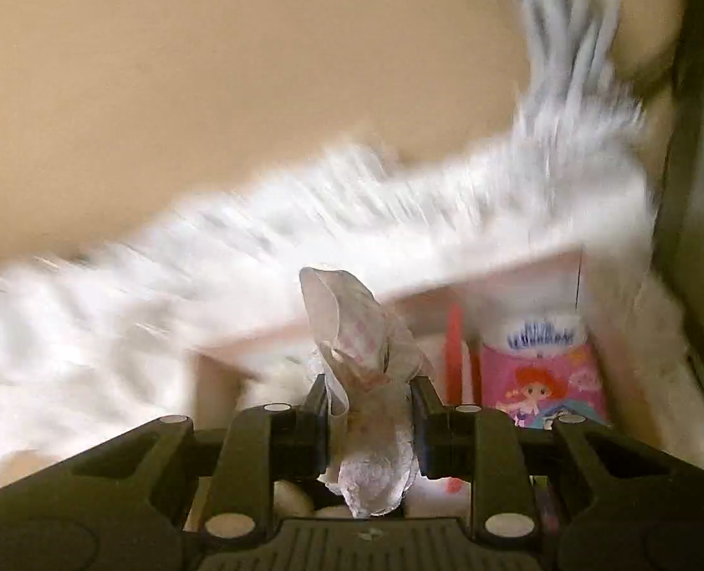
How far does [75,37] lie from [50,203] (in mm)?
113

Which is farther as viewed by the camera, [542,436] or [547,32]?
[547,32]

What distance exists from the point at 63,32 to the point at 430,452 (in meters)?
0.24

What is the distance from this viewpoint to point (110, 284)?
244 mm

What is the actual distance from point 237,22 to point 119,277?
0.492 ft

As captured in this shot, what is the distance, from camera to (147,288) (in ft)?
0.81

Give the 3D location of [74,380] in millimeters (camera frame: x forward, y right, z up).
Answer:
(260, -177, -61)

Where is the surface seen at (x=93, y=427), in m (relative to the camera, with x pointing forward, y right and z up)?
(0.277, -0.176, -0.096)

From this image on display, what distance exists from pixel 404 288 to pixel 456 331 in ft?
0.11

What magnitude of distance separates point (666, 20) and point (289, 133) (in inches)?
8.07

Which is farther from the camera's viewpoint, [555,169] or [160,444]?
[555,169]

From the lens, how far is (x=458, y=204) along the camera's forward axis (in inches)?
7.95

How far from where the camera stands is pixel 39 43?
0.593 feet

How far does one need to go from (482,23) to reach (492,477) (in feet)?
0.67

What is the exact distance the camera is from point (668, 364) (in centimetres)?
18.0

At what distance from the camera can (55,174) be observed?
0.783ft

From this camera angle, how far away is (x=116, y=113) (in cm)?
21.8

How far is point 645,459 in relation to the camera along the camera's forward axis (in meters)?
0.07

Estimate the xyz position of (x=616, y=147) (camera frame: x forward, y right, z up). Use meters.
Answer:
(0.204, 0.133, 0.069)

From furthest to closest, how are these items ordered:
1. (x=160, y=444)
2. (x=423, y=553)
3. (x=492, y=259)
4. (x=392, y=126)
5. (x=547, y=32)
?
(x=392, y=126), (x=492, y=259), (x=547, y=32), (x=160, y=444), (x=423, y=553)

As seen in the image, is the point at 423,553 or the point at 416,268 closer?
the point at 423,553

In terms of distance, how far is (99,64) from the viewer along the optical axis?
0.20 m

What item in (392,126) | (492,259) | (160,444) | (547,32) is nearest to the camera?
(160,444)
